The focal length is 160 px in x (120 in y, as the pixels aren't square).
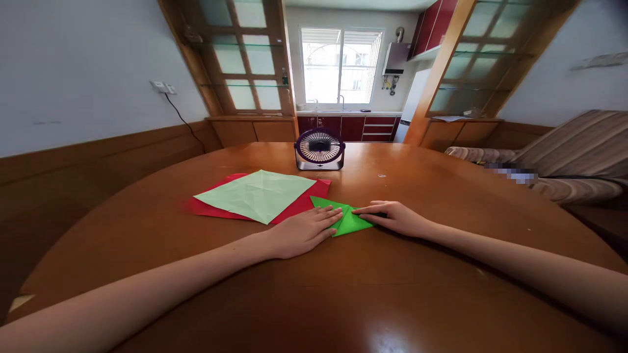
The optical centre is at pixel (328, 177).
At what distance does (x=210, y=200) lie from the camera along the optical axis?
1.186 feet

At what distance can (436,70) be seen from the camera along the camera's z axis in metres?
1.501

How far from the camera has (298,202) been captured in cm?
36.6

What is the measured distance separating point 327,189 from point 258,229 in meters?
0.200

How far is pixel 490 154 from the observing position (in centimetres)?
144.4

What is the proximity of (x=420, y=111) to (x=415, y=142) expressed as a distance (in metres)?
0.458

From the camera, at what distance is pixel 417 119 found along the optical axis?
1827 millimetres

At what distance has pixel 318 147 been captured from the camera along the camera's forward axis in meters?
0.505

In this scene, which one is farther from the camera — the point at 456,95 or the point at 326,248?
the point at 456,95

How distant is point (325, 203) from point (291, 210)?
7.8cm

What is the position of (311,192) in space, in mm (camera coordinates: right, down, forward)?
(-45, 50, 406)

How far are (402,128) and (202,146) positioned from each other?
271.4cm

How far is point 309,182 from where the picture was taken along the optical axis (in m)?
0.451

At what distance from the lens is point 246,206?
1.131 ft

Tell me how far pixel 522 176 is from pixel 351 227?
6.777 feet

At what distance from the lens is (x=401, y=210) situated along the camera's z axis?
0.272m

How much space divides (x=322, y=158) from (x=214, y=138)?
64.58 inches

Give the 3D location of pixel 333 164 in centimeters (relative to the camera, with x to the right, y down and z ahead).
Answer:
(1.9, -6.0, 55.8)

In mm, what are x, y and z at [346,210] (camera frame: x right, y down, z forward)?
(39, 94, 341)
